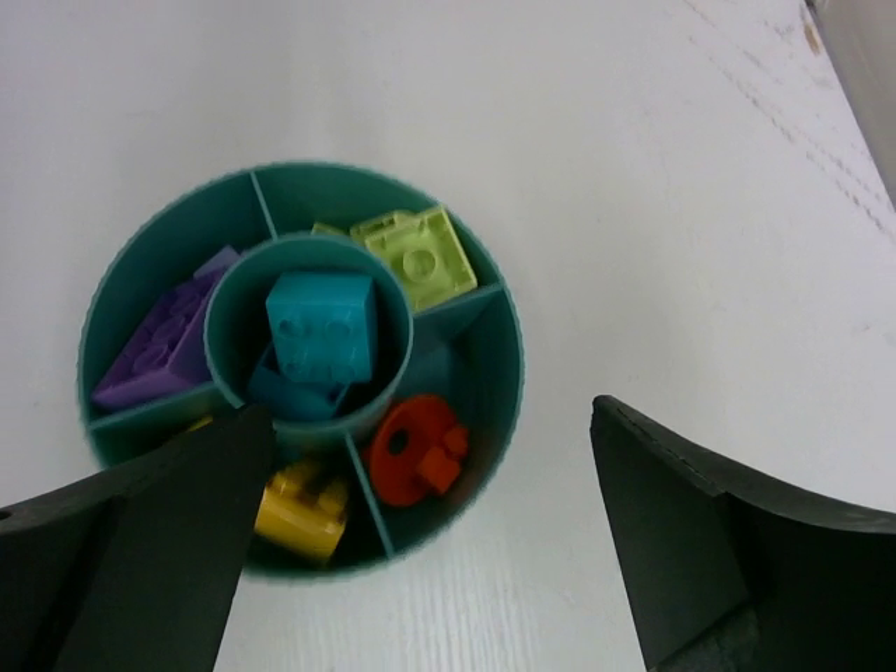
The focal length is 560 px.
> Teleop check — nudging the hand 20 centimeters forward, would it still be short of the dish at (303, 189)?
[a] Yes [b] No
[b] No
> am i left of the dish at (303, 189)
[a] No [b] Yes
[a] No
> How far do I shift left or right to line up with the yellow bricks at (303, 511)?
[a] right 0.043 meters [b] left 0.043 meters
[b] left 0.043 meters
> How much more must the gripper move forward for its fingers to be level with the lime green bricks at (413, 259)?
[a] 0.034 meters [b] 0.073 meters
[b] 0.073 meters
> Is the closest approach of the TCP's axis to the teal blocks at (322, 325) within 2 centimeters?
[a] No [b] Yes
[a] No
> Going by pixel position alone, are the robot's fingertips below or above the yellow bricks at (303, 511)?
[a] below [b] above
[b] above
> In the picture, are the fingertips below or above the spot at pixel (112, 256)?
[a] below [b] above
[a] below
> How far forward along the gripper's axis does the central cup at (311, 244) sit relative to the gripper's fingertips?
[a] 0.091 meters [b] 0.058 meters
[b] 0.058 meters
